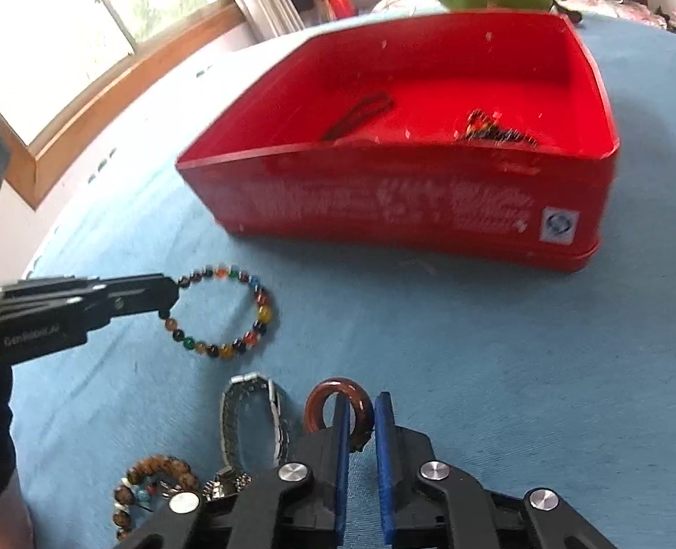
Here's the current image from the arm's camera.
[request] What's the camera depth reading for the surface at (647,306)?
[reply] 12.0 cm
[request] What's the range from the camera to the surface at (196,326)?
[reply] 21.2 cm
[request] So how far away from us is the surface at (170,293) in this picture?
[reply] 18.4 cm
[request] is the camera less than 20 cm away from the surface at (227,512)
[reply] yes
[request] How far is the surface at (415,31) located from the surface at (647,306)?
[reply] 29.8 cm
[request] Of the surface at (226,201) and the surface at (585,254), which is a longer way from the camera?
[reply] the surface at (226,201)
